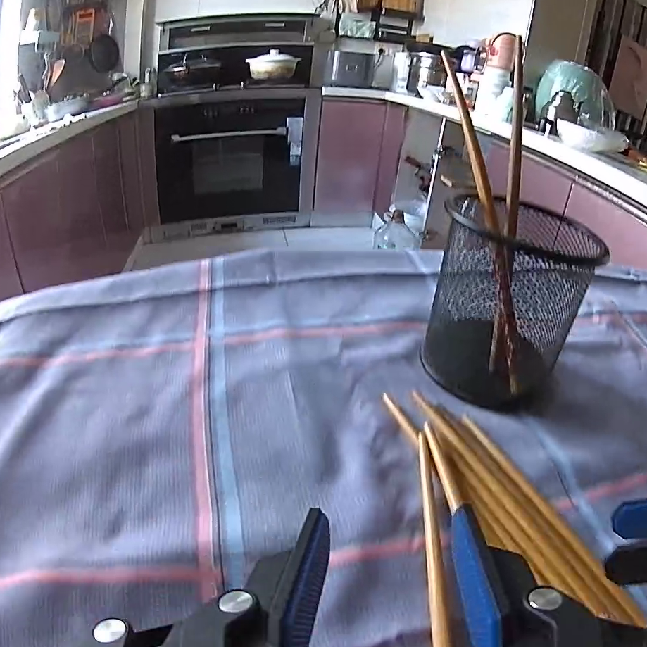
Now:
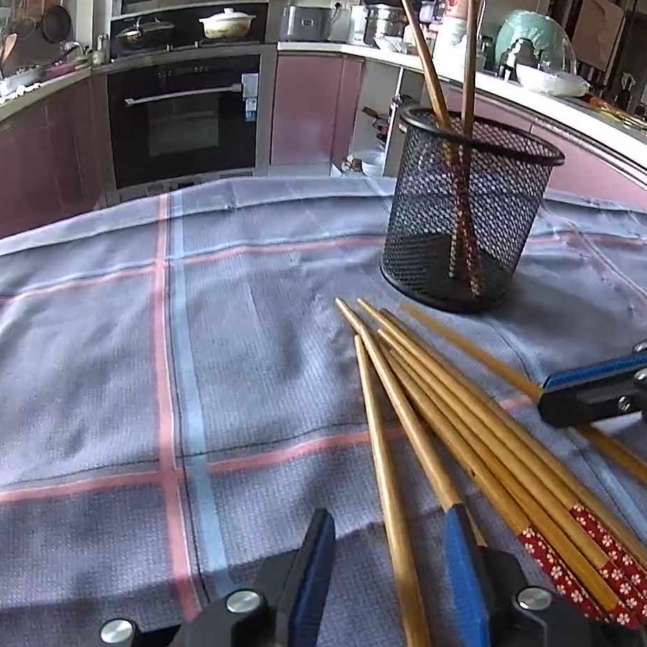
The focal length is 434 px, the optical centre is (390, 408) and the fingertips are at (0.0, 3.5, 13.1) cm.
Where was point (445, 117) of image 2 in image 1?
[490, 204]
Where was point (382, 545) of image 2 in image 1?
out of view
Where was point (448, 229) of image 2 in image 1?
[490, 318]
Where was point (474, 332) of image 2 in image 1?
[511, 435]
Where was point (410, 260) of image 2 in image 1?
[451, 351]
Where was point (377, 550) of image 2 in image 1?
out of view
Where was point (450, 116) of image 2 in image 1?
[495, 202]
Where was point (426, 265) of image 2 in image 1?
[467, 356]
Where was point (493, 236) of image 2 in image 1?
[534, 329]
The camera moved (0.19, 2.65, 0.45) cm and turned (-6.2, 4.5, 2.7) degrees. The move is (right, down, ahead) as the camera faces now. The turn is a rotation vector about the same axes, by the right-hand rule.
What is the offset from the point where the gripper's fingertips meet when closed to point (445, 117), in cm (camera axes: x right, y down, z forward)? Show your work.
Same point in image 1: (490, 204)
Lens distortion: too large to triangulate
Estimated depth ≈ 20.8 cm
Right of the camera ≈ 3.1 cm
Down from the camera ≈ -16.7 cm
From the fingertips = (right, down, depth) − fingertips = (3.1, -16.7, 20.8) − (0.0, 3.5, 13.1) = (3.1, -20.2, 7.7) cm
Would the fingertips close on that exact spot? no
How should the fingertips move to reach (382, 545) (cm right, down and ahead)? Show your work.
Same point in image 1: out of view, so can't triangulate
Estimated depth ≈ 14.1 cm
Right of the camera ≈ -0.3 cm
Down from the camera ≈ 4.6 cm
From the fingertips = (right, down, depth) − fingertips = (-0.3, 4.6, 14.1) − (0.0, 3.5, 13.1) = (-0.3, 1.1, 1.0) cm
Would the fingertips close on that exact spot? maybe
